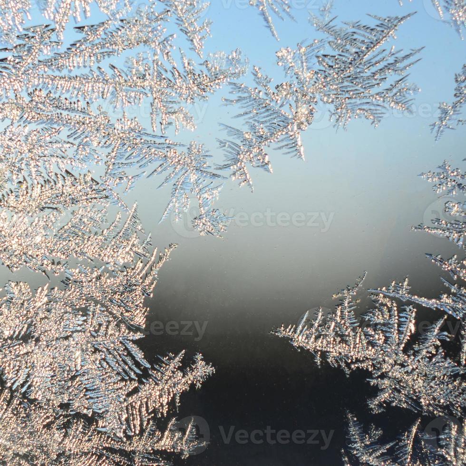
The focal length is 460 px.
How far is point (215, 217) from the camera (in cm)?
8.3
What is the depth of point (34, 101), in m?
0.080
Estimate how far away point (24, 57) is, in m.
0.078
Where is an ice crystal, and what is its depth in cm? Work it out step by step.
Location: (315, 82)
Endpoints: (223, 147), (410, 14)
Apparent span = sqrt((410 - 223)**2 + (147 - 14)**2) = 229 px
True span ~ 4.0 cm
Depth = focal length * true span / apparent span = 460 * 4.0 / 229 = 8.0 cm
